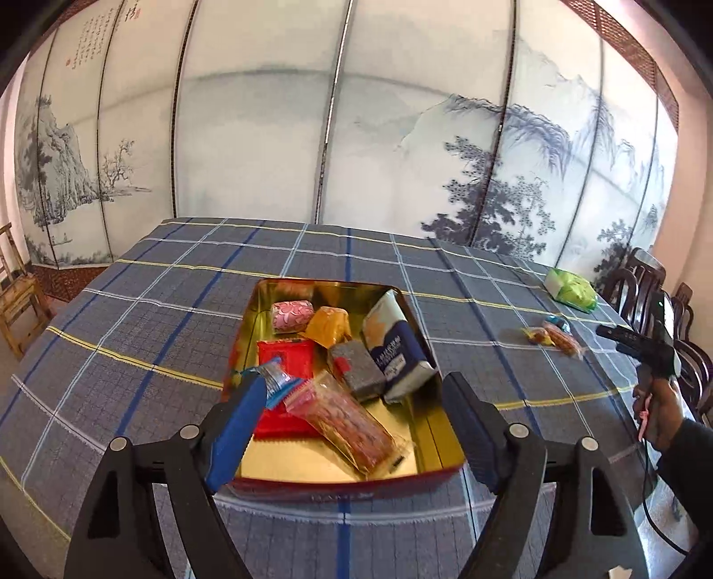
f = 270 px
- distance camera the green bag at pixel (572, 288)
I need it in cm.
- The depth is 49.4 cm.
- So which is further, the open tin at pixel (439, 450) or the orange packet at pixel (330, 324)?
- It's the orange packet.
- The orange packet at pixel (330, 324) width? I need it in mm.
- It's about 52 mm across.
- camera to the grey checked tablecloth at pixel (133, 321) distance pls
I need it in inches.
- Roughly 11.0 in from the viewpoint.
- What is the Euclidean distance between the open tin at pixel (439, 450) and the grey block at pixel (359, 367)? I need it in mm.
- approx 107 mm
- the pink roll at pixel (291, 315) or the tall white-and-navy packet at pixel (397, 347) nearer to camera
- Closer: the tall white-and-navy packet
